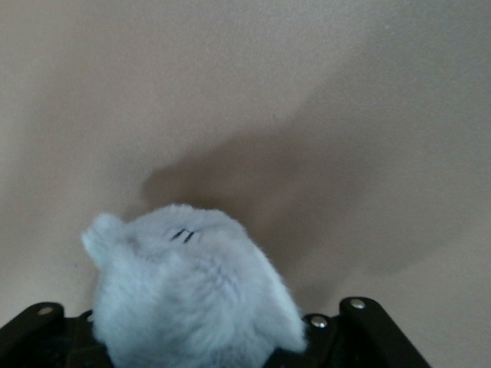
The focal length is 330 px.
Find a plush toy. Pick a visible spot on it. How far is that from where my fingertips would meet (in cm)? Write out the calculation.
Where the fingertips would meet: pixel (195, 284), depth ~ 16.4 cm
Plush toy: pixel (190, 295), depth ~ 9.5 cm
Ahead = object depth - fingertip depth = 9.5 - 16.4 = -6.9 cm
Right of the fingertips ~ 0.3 cm
Down from the fingertips ~ -2.2 cm
Distance = sqrt(ahead**2 + right**2 + down**2) = sqrt((-6.9)**2 + 0.3**2 + (-2.2)**2) = 7.2 cm
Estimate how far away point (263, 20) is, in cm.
13.3
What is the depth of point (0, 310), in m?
0.202
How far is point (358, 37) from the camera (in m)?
0.128
